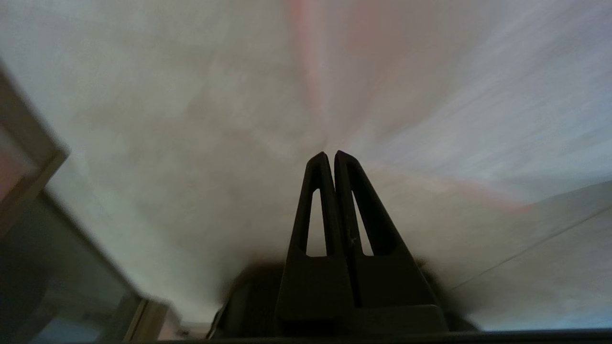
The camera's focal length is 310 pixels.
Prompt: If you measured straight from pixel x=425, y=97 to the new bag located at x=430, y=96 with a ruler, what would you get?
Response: 0.4 centimetres

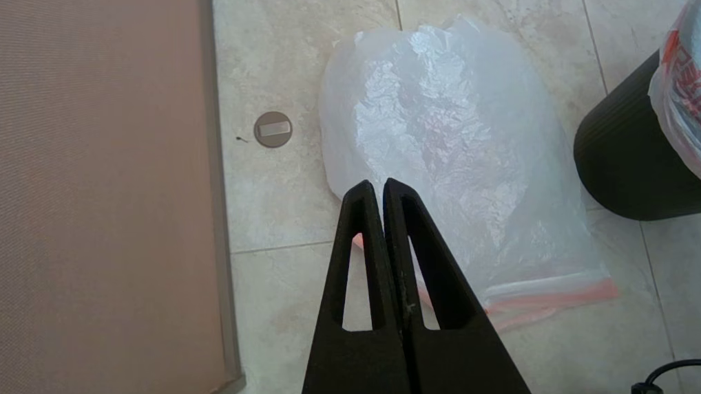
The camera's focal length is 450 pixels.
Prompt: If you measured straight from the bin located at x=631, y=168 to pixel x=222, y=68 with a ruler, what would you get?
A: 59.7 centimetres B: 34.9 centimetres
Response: A

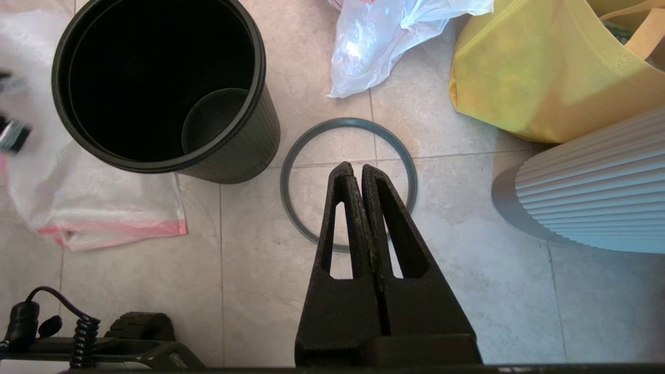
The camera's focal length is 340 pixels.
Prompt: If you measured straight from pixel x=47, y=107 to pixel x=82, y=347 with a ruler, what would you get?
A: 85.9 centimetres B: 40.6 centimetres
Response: B

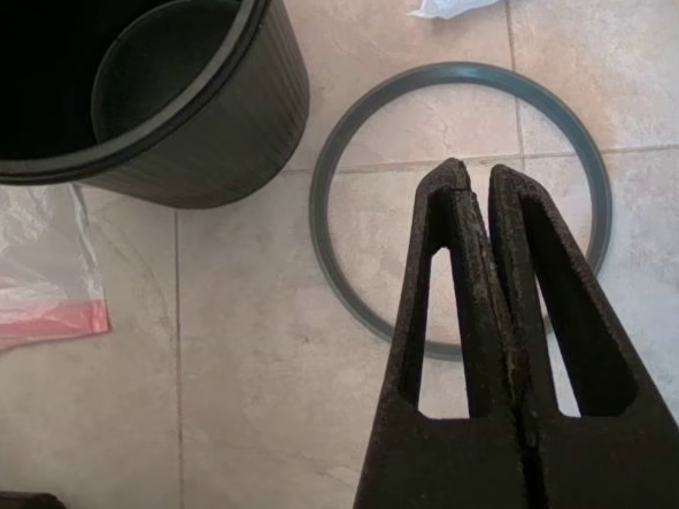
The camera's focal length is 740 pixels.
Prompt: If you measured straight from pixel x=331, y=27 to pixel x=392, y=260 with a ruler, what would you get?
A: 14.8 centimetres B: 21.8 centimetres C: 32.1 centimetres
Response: B

